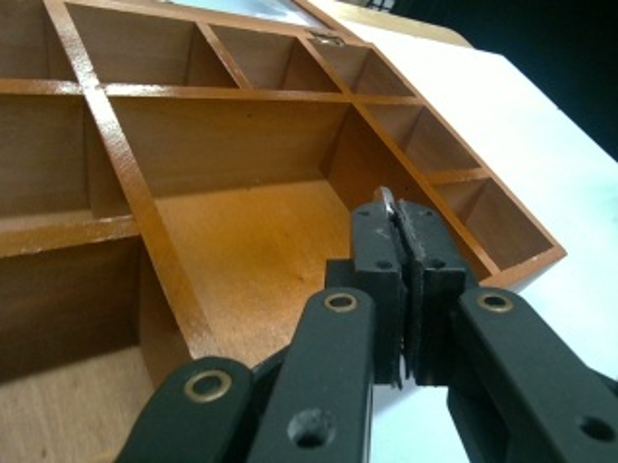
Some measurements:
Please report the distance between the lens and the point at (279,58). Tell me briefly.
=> Measured from the camera, the point at (279,58) is 26.0 centimetres away.
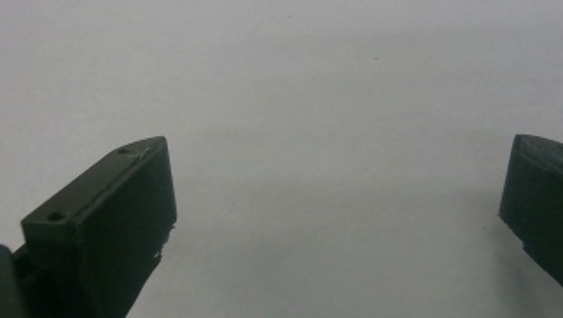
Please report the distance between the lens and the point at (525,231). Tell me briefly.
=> Measured from the camera, the point at (525,231) is 8.1 centimetres away.
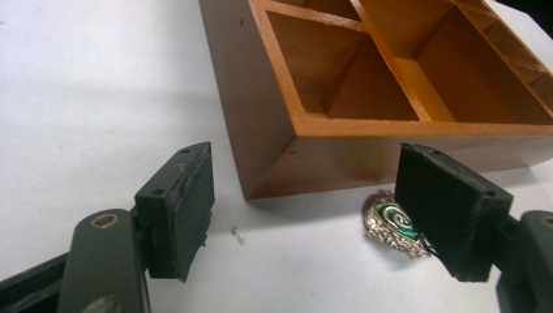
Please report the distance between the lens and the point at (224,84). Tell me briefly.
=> Measured from the camera, the point at (224,84) is 14.0 centimetres away.
